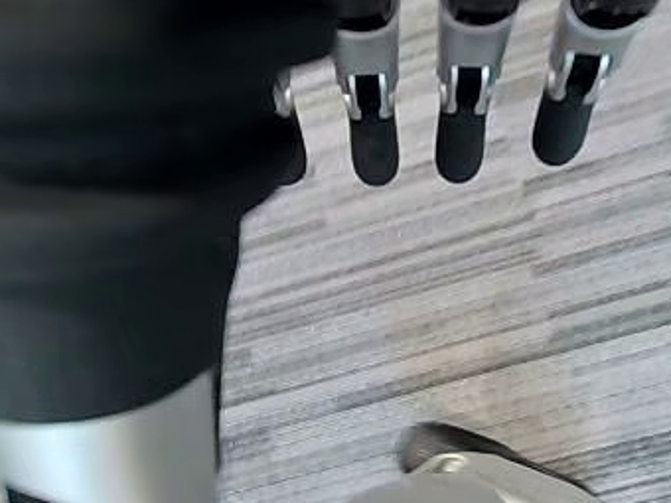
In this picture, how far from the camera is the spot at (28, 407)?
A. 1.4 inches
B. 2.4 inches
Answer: B.
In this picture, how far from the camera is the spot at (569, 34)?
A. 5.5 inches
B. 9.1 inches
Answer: A.
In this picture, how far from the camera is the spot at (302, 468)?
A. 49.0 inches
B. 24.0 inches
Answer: B.
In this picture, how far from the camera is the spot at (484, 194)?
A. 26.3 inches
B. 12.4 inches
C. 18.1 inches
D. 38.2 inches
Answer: A.
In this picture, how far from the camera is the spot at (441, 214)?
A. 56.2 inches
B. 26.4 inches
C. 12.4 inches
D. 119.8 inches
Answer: B.
